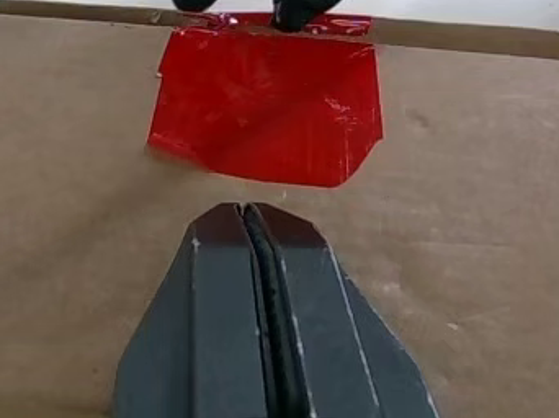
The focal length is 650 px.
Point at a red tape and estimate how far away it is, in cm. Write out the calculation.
Location: (268, 106)
Edge pixels: (159, 92), (382, 119)
Span in the image = √((382 - 159)² + (119 - 92)²) = 225 px
Real span ≈ 4.3 cm
Depth = focal length · real span / span in the image = 650 · 4.3 / 225 = 12.4 cm
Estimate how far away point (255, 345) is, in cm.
6.2
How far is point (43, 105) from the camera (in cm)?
13.0
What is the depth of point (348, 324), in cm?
6.7
